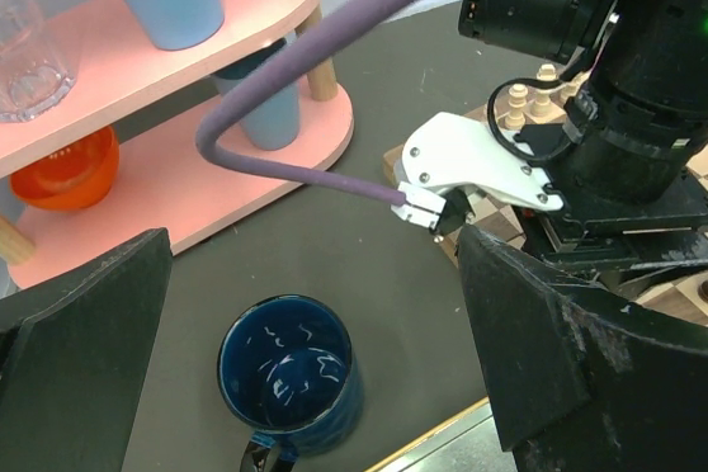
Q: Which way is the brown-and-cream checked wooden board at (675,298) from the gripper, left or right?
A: Right.
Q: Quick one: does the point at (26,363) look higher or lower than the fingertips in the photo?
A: Lower.
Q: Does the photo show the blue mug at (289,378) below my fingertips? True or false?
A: True.
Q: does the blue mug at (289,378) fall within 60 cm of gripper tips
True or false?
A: True.
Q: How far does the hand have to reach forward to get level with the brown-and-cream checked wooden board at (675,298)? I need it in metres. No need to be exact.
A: ~0.08 m.
